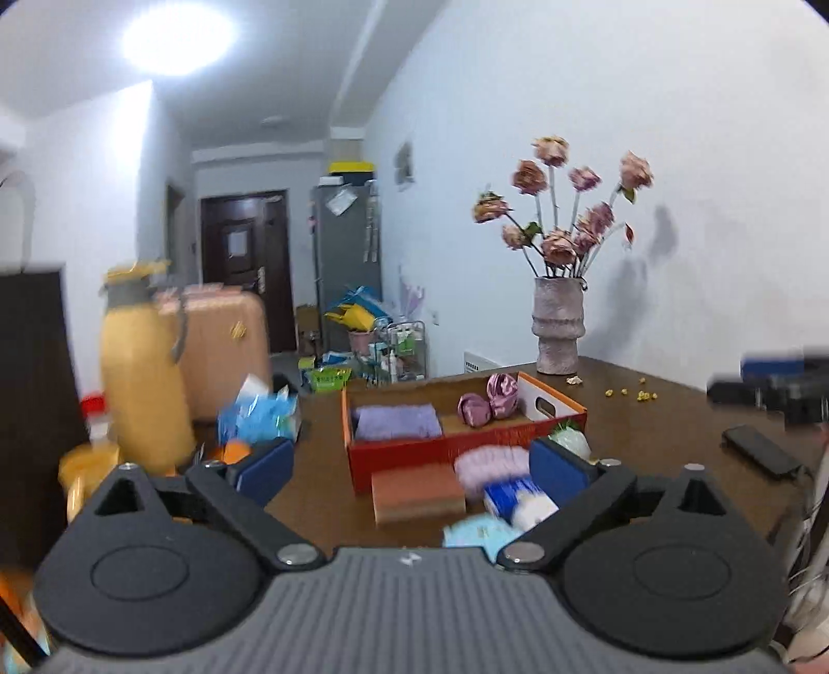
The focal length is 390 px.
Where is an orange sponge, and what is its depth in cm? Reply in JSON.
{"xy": [417, 493], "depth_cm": 40.8}
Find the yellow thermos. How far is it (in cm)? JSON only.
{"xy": [143, 363], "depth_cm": 46.7}
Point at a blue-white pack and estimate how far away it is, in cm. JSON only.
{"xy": [518, 501], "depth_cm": 36.1}
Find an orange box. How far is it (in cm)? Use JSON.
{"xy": [456, 446], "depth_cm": 46.6}
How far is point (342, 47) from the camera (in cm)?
220.1
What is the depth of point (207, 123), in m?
3.109
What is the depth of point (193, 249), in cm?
405.1
